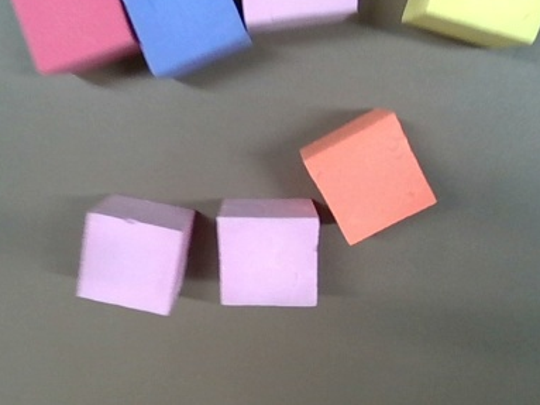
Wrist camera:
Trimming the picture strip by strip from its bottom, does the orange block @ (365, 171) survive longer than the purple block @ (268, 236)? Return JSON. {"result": "yes"}
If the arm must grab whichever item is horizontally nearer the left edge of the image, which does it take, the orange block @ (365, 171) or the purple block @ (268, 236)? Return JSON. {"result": "the purple block"}
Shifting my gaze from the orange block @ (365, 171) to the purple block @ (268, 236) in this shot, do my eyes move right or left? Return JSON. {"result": "left"}
